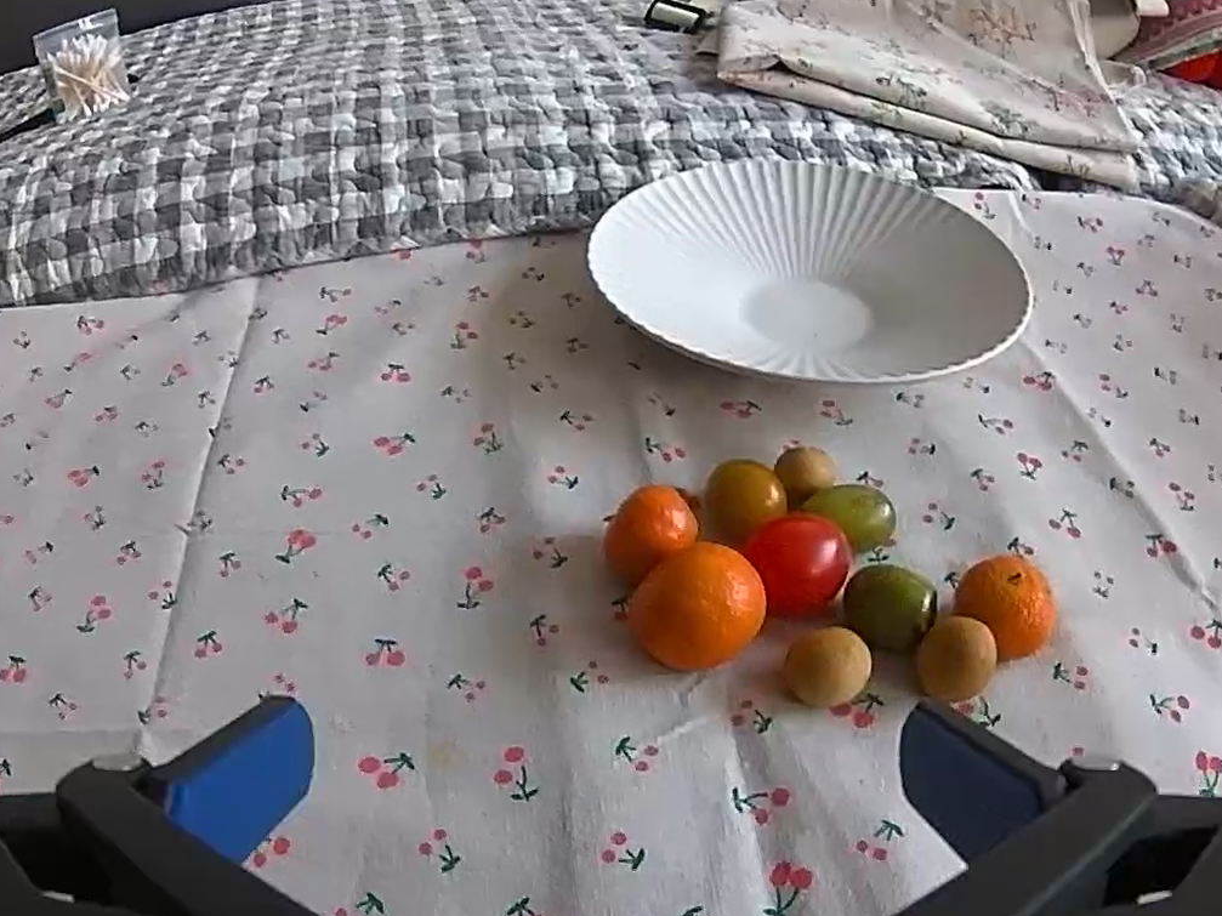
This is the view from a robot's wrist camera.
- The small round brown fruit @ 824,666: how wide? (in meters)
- Best guess: 0.029 m.
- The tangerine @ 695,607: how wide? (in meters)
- Best guess: 0.044 m.
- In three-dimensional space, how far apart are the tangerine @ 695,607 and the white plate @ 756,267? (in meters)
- The distance is about 0.251 m.
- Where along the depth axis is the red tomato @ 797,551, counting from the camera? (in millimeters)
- 303 mm or so.
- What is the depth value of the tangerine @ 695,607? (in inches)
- The tangerine @ 695,607 sits about 11.1 in away.
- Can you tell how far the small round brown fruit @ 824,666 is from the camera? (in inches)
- 10.9 in.
